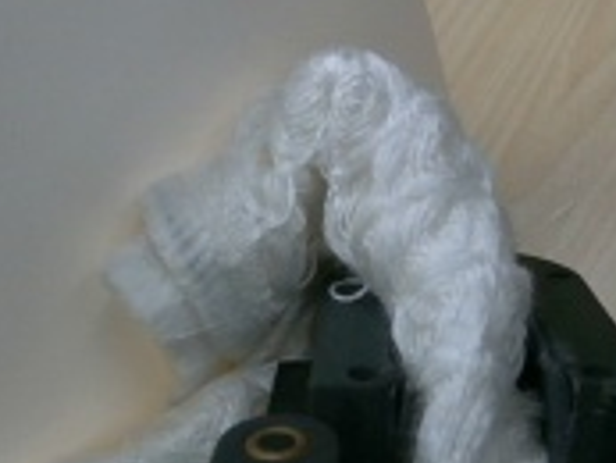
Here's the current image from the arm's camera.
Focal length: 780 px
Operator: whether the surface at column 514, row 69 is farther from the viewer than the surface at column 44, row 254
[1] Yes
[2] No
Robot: 1
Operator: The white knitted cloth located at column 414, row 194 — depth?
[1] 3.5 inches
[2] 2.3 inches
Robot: 1
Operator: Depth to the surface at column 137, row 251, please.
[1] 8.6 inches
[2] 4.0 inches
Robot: 2
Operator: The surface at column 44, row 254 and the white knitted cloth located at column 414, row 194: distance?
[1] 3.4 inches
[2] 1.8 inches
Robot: 2
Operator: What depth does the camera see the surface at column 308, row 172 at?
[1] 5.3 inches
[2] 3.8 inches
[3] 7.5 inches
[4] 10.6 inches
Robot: 2
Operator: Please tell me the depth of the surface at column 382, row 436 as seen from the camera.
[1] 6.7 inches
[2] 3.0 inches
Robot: 2
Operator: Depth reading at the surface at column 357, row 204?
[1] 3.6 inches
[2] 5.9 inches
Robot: 1
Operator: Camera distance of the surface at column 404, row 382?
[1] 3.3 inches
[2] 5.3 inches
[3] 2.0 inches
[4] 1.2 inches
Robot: 1
